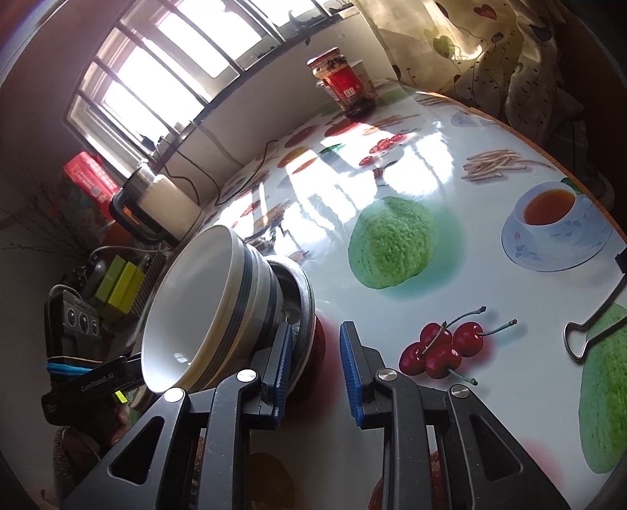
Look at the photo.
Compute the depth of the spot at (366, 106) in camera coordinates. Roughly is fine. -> 0.35m
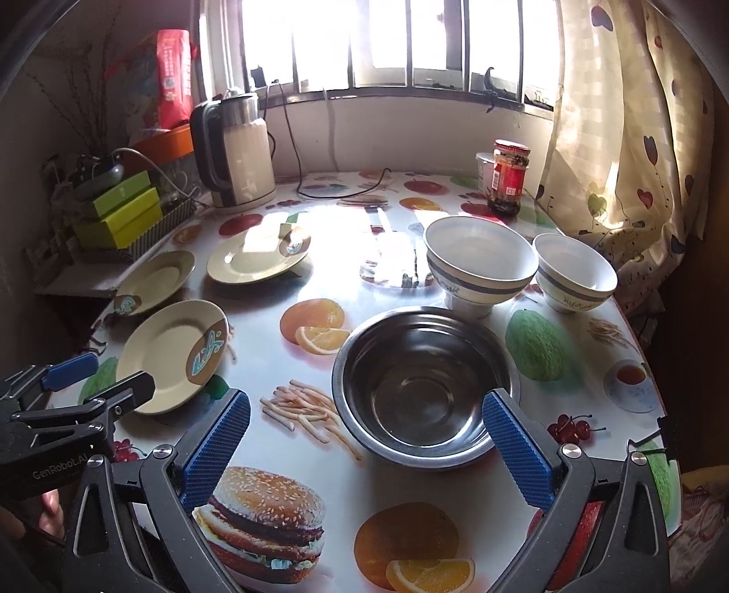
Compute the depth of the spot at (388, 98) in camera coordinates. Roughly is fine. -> 0.53m
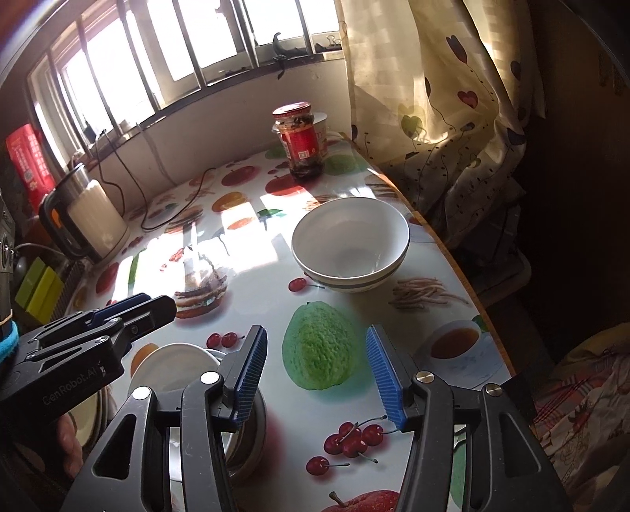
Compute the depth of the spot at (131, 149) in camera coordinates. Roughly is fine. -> 0.47m
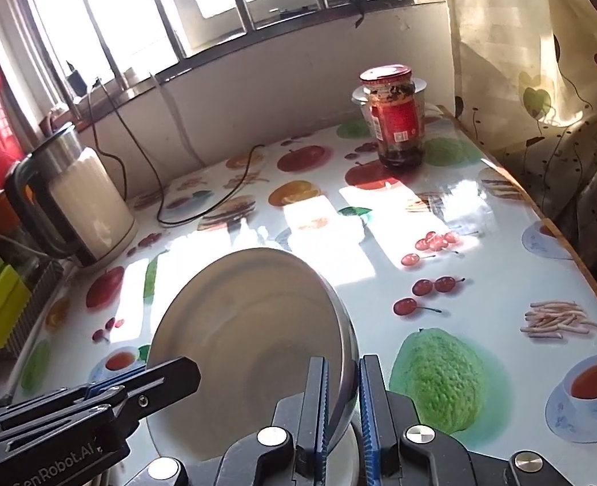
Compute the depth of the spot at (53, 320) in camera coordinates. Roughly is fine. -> 0.48m
